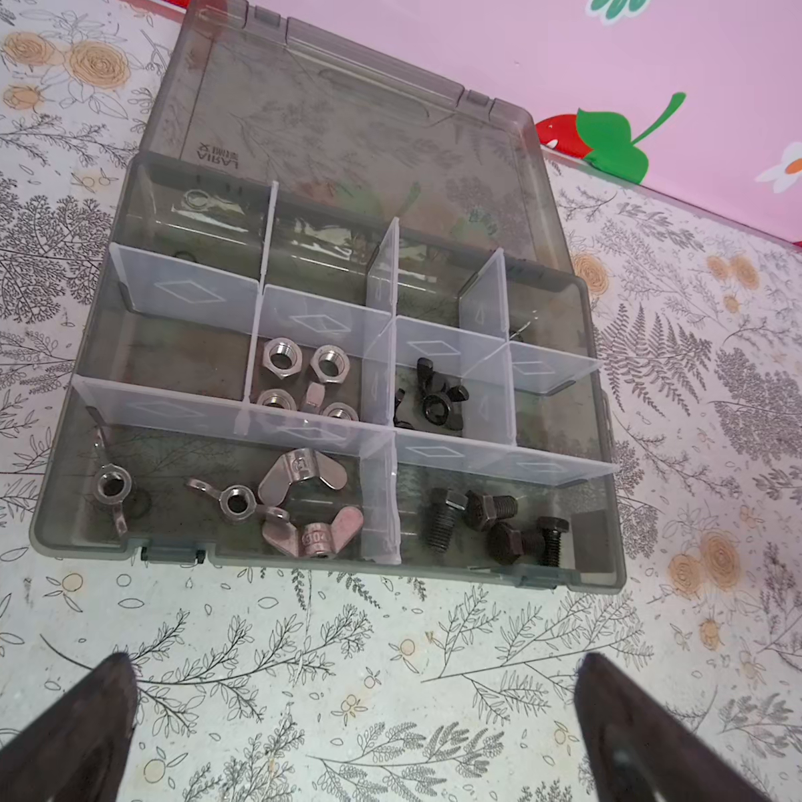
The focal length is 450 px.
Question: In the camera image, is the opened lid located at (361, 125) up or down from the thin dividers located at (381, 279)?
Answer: up

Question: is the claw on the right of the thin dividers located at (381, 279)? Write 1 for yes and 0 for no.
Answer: 0

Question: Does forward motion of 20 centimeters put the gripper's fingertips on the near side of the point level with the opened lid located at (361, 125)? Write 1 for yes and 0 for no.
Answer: 1

